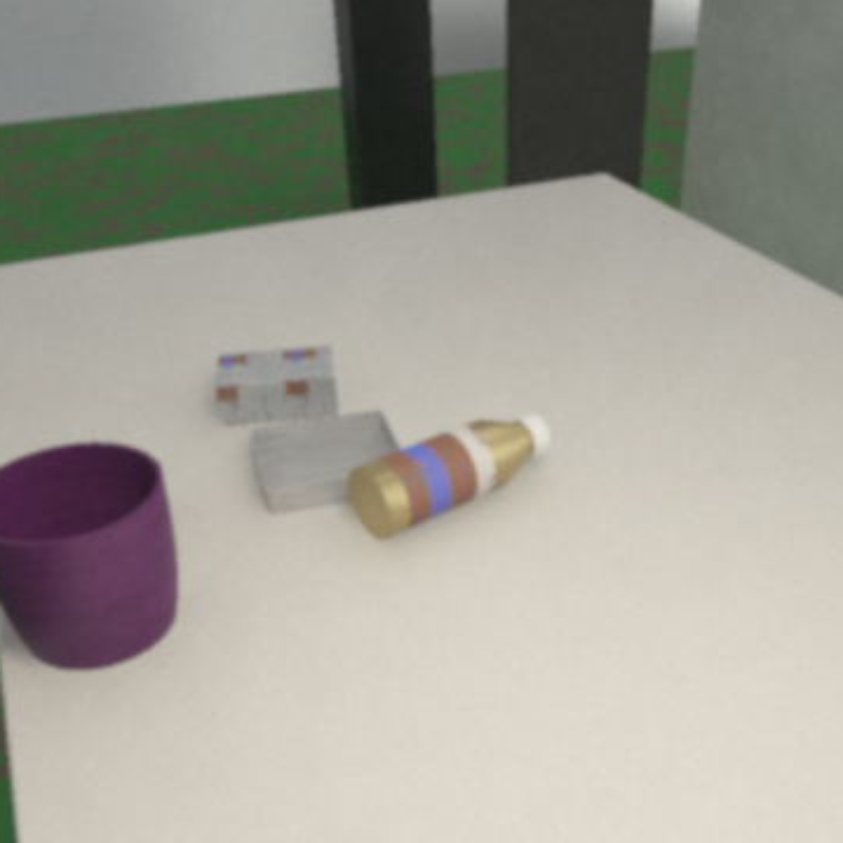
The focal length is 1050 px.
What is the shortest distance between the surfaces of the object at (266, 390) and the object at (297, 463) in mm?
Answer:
36 mm
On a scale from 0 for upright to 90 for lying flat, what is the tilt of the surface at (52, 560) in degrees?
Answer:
0°
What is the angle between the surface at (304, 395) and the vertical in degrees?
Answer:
0°
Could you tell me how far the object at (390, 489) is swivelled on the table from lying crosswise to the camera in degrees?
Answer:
36°
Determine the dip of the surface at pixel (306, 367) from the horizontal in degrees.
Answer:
1°
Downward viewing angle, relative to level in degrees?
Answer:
29°
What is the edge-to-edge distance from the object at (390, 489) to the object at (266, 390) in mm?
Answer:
129 mm
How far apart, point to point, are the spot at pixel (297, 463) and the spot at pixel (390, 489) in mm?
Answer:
133 mm
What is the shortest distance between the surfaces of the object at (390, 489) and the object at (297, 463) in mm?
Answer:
5 mm
